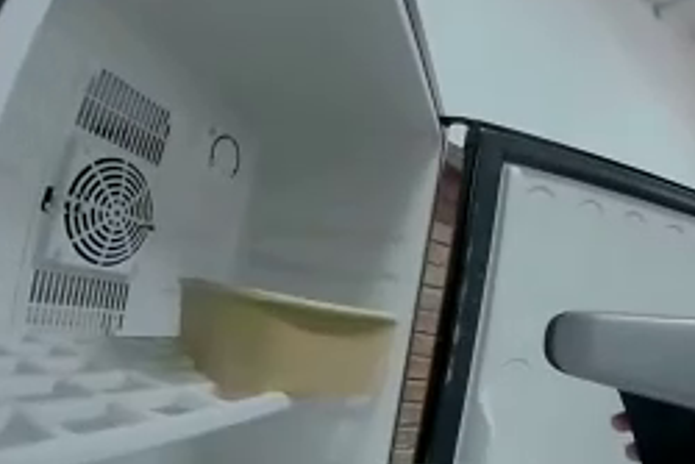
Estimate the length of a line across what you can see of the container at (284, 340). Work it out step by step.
Actual size ≈ 4.6 cm
Edge pixels: (275, 392), (292, 299)
Size in pixels = √((292 - 275)² + (392 - 299)²) = 95 px
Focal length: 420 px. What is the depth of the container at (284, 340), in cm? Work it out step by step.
Depth = focal length × actual size / size in pixels = 420 × 4.6 / 95 = 20.3 cm
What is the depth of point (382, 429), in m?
0.383
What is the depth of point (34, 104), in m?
0.211
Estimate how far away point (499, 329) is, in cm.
40.0
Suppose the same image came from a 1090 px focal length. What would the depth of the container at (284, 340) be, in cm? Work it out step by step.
Depth = focal length × actual size / size in pixels = 1090 × 4.6 / 95 = 52.8 cm
